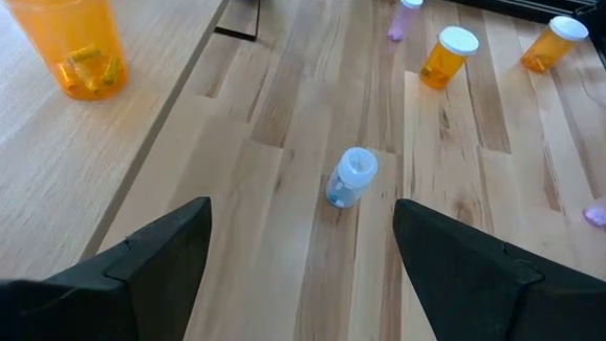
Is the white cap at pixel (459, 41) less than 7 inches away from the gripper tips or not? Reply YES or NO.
NO
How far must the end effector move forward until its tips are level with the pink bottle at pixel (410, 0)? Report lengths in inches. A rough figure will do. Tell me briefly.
16 inches ahead.
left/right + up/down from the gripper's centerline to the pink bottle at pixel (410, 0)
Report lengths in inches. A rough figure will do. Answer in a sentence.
Slide 6 inches to the right and 4 inches up.
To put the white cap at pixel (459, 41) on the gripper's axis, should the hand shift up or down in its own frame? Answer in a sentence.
In the end effector's frame, the vertical direction toward the white cap at pixel (459, 41) is up.
